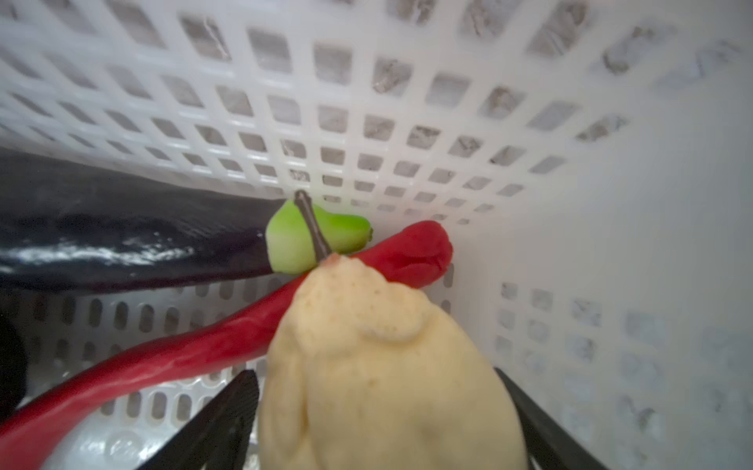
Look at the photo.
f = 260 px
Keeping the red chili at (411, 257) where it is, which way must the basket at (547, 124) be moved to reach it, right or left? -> left
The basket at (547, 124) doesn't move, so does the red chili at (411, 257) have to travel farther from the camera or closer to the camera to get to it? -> closer
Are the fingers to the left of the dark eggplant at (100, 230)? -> no
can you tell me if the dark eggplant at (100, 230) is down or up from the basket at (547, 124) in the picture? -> down
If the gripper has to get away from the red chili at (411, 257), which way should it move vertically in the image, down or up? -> down
